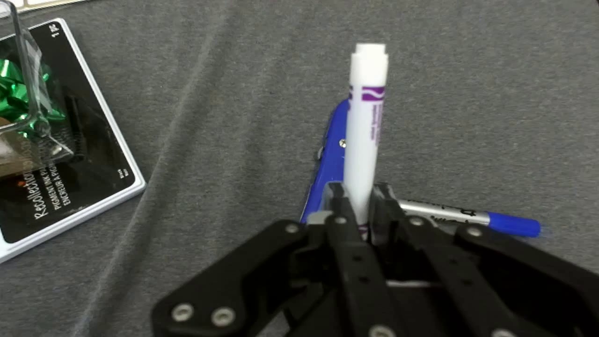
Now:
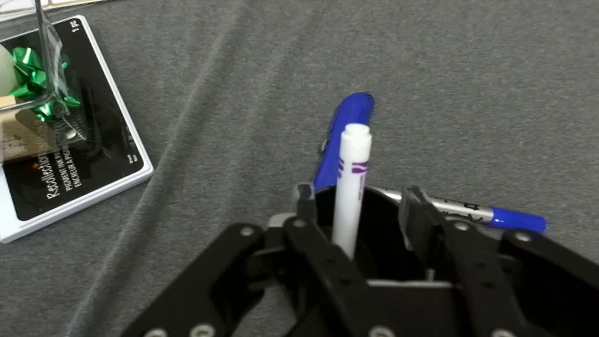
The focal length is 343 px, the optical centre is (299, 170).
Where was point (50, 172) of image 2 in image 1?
[36, 189]
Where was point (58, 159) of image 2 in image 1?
[44, 176]
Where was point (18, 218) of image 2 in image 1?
[6, 240]
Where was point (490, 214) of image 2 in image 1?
[487, 220]
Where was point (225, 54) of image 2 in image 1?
[215, 58]
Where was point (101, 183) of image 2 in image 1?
[91, 200]
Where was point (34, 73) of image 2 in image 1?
[14, 86]
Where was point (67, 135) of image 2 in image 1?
[52, 151]
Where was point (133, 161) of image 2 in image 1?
[123, 175]
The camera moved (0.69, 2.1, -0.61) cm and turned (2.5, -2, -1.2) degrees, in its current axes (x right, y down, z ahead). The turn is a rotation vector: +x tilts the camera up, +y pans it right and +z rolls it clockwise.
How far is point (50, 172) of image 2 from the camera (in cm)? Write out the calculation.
Match in image 1: (36, 189)
Lens distortion: small
Corrected for the turn = (36, 189) rotated by (-2.5, 2, 1.2) degrees = (53, 198)
Disparity in y = 198 - 172 = 26 px
Pixels from centre = 198 - 170 = 28 px
Depth = (focal length × move down - pixels from centre × move ahead) / disparity = (343 × 2.1 - 28 × (-0.61)) / 26 = (720.3 - (-17.08)) / 26 = 737.38 / 26 = 28.4 cm
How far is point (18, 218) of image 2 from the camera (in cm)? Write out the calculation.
Match in image 1: (6, 240)
Lens distortion: small
Corrected for the turn = (6, 240) rotated by (-2.5, 2, 1.2) degrees = (22, 248)
Disparity in y = 248 - 218 = 30 px
Pixels from centre = 248 - 170 = 78 px
Depth = (focal length × move down - pixels from centre × move ahead) / disparity = (343 × 2.1 - 78 × (-0.61)) / 30 = (720.3 - (-47.58)) / 30 = 767.88 / 30 = 25.6 cm
